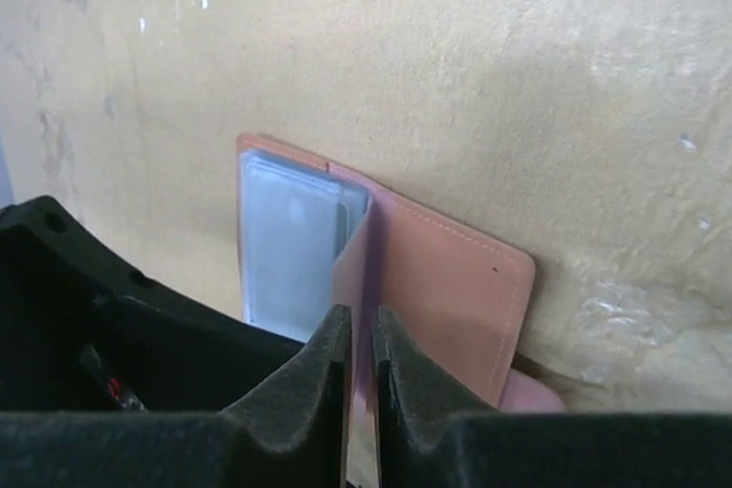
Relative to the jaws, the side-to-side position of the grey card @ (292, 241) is 3.0 cm to the left.
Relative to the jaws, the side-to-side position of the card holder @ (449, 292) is 3.0 cm to the right.
